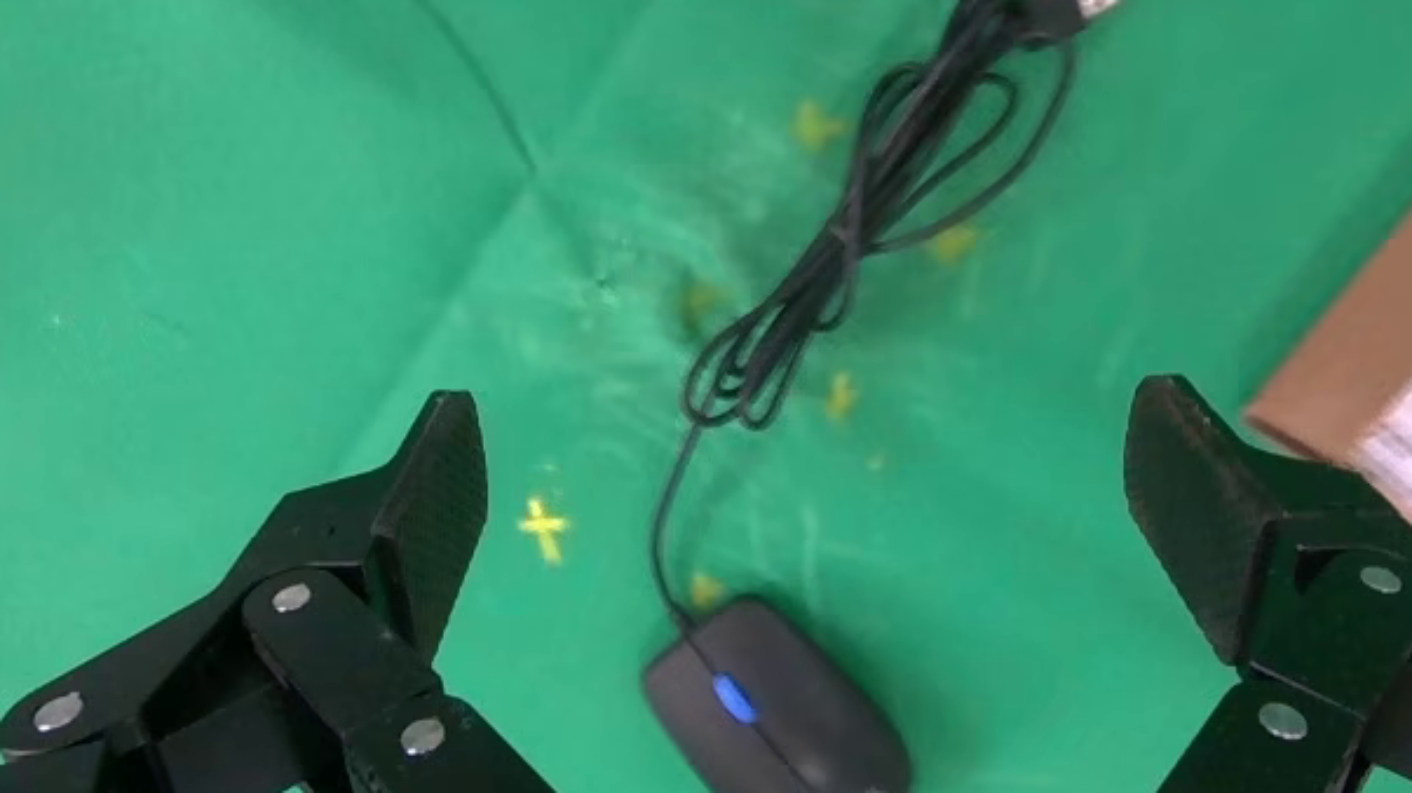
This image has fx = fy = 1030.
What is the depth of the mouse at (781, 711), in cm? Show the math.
True size ≈ 6.2 cm
Opposite edges: (709, 784), (833, 660)
Size in pixels = √((833 - 709)² + (784 - 660)²) = 175 px
Depth = focal length × true size / size in pixels = 1030 × 6.2 / 175 = 36.5 cm
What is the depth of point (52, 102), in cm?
26.7
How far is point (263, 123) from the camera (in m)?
0.277
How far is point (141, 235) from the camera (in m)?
0.282
